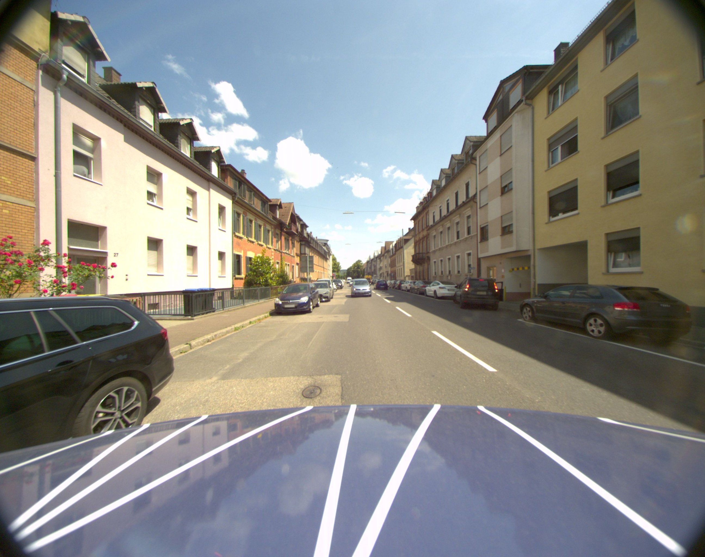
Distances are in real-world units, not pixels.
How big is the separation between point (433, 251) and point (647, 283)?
2390cm

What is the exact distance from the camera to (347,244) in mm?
52986

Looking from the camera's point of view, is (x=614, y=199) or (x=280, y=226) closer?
(x=614, y=199)

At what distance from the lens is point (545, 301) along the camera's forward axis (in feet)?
27.1

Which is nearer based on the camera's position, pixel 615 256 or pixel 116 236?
pixel 116 236

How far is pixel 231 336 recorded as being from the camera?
26.0 ft

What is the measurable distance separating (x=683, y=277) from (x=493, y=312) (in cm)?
596

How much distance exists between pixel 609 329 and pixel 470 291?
6.35 metres

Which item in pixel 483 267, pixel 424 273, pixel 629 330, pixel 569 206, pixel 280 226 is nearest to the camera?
pixel 629 330

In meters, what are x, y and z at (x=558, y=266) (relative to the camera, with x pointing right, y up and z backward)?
(11.36, 0.81, -13.72)

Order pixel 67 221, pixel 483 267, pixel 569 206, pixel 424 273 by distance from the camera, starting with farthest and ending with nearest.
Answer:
pixel 424 273
pixel 483 267
pixel 569 206
pixel 67 221

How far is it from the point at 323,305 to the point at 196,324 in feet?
26.1

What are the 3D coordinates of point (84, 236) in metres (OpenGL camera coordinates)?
(-9.33, 1.55, -8.59)

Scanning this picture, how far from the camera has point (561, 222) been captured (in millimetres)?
12064

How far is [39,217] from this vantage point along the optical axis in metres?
7.05

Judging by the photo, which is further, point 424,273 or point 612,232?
point 424,273

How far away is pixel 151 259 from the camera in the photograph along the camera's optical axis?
11351mm

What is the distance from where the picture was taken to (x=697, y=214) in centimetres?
732

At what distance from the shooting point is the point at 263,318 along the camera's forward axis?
10694 mm

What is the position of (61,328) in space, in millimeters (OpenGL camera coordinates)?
(-2575, -417, -2181)

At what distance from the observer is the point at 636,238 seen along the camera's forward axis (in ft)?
29.6

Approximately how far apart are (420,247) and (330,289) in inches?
973

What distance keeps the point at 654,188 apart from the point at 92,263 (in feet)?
64.1
